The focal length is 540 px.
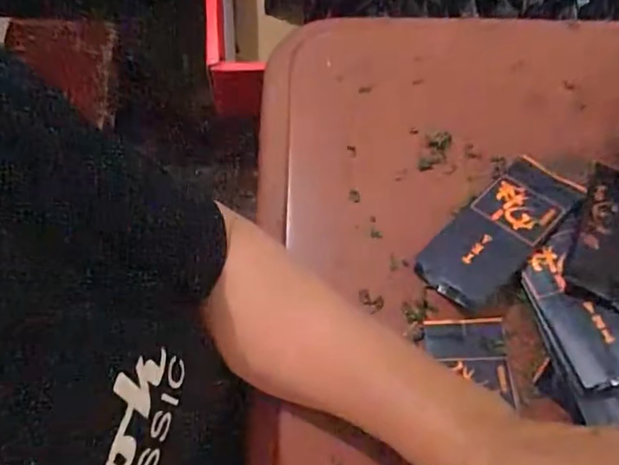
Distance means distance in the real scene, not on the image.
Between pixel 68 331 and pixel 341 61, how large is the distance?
28.6cm

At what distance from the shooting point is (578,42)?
1.461ft

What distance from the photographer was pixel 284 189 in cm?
41.0

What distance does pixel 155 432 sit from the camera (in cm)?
24.8

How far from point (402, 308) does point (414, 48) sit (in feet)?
0.723

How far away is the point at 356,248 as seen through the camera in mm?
386

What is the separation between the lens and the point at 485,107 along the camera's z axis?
439mm

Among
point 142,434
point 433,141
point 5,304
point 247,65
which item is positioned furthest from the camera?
point 247,65

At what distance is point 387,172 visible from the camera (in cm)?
41.0

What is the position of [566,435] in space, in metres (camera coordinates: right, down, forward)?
(0.127, 0.100, 0.264)

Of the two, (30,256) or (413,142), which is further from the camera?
(413,142)

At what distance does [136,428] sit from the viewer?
23.5 centimetres

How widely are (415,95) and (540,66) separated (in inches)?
4.30

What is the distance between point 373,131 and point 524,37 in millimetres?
156

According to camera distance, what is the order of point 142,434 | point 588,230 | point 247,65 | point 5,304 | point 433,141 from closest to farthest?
point 142,434 → point 5,304 → point 588,230 → point 433,141 → point 247,65

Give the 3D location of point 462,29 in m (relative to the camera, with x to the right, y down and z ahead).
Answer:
(0.131, -0.173, 0.456)

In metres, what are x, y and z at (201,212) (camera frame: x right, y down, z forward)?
(-0.070, -0.013, 0.347)

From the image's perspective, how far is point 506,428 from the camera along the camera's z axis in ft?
0.885

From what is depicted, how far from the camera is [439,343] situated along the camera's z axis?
354mm

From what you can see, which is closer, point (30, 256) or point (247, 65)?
point (30, 256)

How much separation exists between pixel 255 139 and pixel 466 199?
168 mm

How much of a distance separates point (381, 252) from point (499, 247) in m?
0.081

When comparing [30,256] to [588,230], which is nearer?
[30,256]
